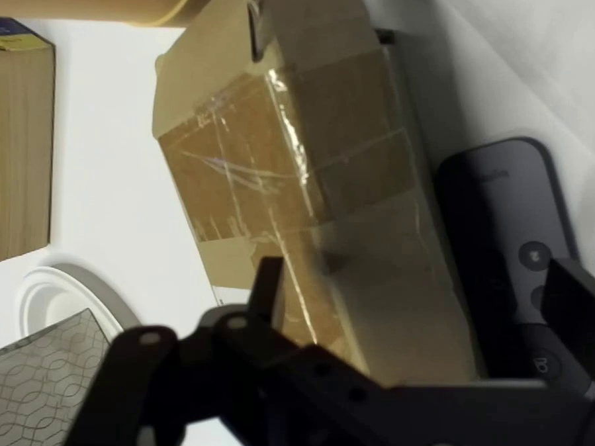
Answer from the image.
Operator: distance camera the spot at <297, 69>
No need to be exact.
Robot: 6 in.
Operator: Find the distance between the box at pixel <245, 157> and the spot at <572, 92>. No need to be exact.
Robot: 5 in.
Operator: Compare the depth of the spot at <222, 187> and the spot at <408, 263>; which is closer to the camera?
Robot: The spot at <408, 263>.
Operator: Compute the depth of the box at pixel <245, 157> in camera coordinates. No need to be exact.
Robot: 7 in.
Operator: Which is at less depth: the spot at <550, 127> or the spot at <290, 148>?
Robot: The spot at <290, 148>.
